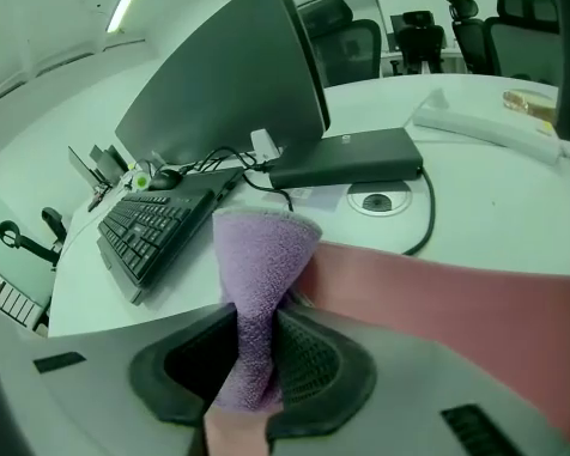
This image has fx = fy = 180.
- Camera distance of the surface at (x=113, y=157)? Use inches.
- About 29.4 inches
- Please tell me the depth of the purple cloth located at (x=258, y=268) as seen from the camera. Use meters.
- About 0.098 meters
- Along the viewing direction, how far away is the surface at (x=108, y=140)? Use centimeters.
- About 222.6 centimeters
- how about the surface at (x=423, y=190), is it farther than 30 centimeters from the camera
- No
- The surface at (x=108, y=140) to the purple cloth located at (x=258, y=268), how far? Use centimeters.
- About 426.2 centimeters
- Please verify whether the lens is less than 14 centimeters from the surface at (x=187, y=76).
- No
